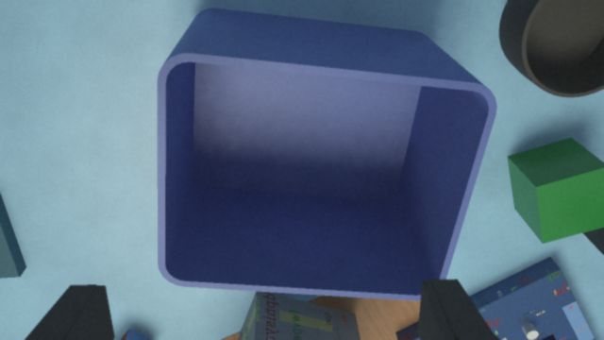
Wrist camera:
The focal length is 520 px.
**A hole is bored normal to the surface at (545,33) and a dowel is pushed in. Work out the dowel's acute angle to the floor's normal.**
approx. 0 degrees

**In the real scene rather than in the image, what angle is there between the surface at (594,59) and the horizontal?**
approx. 86 degrees

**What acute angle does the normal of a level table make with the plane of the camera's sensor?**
approx. 63 degrees

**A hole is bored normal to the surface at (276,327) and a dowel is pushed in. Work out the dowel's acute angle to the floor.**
approx. 0 degrees

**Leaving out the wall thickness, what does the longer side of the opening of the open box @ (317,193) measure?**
approx. 5.2 in

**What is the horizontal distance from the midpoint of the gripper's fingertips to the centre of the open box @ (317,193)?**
approx. 1.0 in

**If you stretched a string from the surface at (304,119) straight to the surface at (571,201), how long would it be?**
approx. 6.5 in

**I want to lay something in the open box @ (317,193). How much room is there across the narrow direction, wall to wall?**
approx. 4.2 in

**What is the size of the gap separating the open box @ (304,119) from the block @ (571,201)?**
approx. 2.5 in

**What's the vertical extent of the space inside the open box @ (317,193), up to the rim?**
approx. 3.7 in

